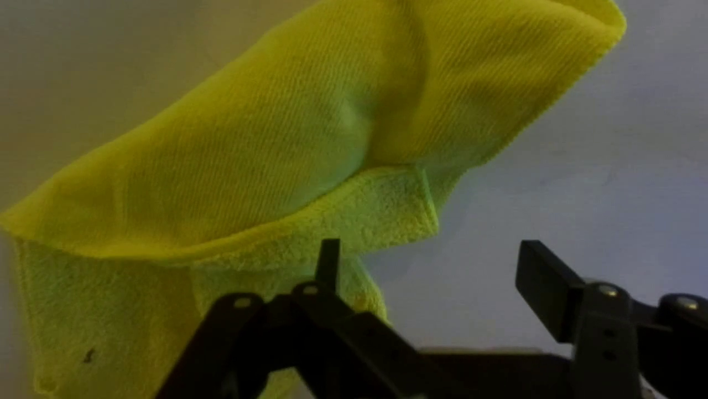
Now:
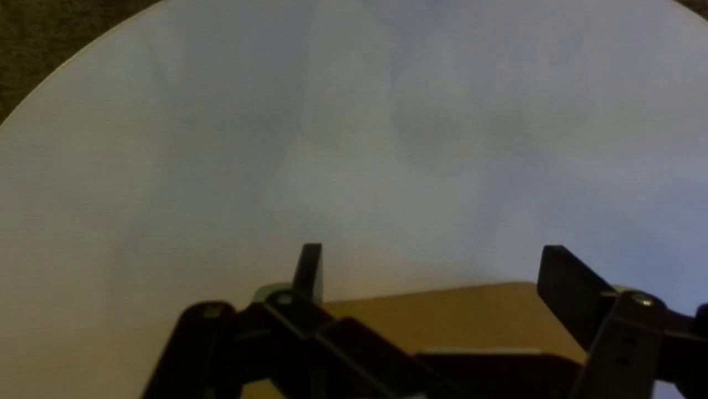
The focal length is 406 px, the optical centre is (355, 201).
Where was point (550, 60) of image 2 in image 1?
out of view
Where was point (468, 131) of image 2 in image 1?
[580, 96]
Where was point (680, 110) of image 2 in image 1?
out of view
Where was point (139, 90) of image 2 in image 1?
out of view
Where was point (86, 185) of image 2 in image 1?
out of view
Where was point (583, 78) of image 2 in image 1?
out of view
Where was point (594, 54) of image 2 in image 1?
out of view
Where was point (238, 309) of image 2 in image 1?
on the gripper
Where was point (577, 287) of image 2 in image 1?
on the gripper
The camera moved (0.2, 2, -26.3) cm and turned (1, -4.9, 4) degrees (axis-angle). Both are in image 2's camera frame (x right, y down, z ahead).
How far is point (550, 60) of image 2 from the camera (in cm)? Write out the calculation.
In image 1: out of view, so can't triangulate
Estimated depth: about 43.5 cm
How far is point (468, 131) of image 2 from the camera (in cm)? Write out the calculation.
In image 1: (580, 96)
Lens distortion: small
Without the rotation = (580, 96) rotated by (-1, 4.9, -4) degrees = (618, 81)
Parallax in x = 618 - 468 = 150 px
Pixels from centre = 618 - 355 = 263 px
Depth = (focal length * move right - pixels from centre * move ahead) / parallax = (406 * 0.2 - 263 * (-26.3)) / 150 = (81.2 - (-6916.9)) / 150 = 6998.1 / 150 = 46.7 cm
